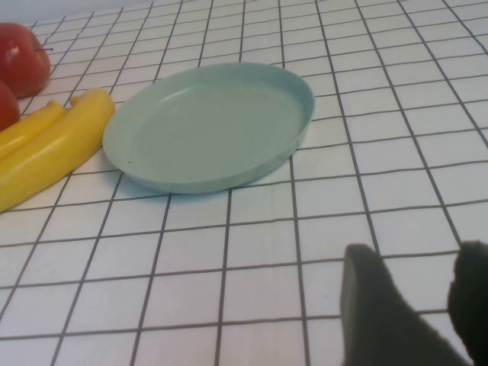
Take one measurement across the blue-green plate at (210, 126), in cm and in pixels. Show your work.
Real size ≈ 18.9 cm
Opposite edges: (106, 153), (315, 104)
Size in pixels = √((315 − 106)² + (153 − 104)²) = 215 px
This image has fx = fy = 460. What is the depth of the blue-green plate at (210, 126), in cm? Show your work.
Depth = focal length × real size ÷ size in pixels = 460 × 18.9 ÷ 215 = 40.4 cm
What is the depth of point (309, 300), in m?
0.276
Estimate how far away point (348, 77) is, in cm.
47.2
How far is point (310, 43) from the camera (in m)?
0.551
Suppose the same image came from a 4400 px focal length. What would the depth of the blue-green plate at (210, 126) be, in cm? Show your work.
Depth = focal length × real size ÷ size in pixels = 4400 × 18.9 ÷ 215 = 386.8 cm
